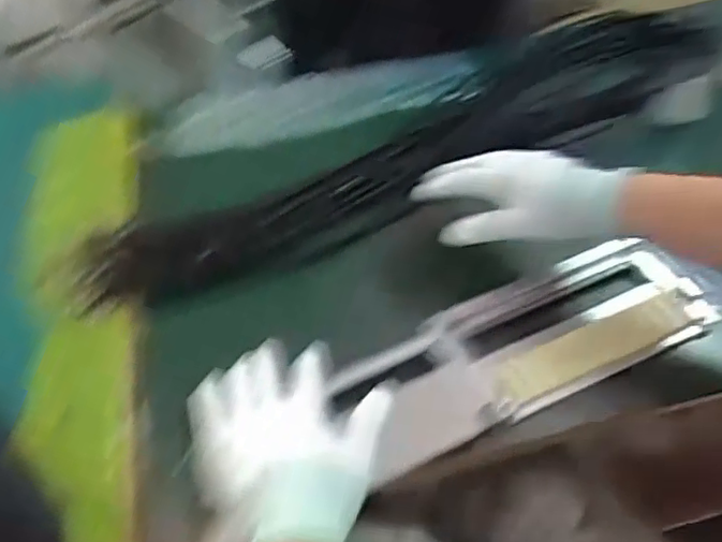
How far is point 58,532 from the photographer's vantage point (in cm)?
40.6

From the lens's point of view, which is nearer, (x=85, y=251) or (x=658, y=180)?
(x=658, y=180)

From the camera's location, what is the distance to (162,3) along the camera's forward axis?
150.3 centimetres

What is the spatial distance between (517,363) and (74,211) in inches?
18.46

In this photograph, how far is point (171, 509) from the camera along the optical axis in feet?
1.436

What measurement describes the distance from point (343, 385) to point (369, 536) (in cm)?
10.2

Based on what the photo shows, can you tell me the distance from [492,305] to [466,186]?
9.6 cm

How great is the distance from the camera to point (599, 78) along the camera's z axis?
707mm

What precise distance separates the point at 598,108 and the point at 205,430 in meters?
0.482

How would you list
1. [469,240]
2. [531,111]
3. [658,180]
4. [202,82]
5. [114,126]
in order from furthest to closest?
1. [202,82]
2. [531,111]
3. [114,126]
4. [469,240]
5. [658,180]

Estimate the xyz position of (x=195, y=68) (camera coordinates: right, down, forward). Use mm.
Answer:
(-418, -514, 1680)

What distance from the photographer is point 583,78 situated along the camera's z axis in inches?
27.93

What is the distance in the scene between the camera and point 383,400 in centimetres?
47.8

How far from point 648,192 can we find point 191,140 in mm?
423

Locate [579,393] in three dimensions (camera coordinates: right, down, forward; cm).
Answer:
(15.8, 8.8, 50.0)

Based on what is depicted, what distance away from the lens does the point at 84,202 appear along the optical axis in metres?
0.683

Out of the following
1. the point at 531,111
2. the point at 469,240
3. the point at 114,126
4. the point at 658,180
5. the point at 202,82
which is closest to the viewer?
the point at 658,180

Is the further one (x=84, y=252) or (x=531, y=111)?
(x=531, y=111)

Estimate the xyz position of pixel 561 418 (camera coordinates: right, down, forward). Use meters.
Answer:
(0.141, 0.104, 0.489)

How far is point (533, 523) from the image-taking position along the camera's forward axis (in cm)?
48.9

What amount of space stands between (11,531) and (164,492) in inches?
3.66

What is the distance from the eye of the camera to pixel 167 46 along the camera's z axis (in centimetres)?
160.1

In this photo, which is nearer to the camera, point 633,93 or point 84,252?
point 84,252
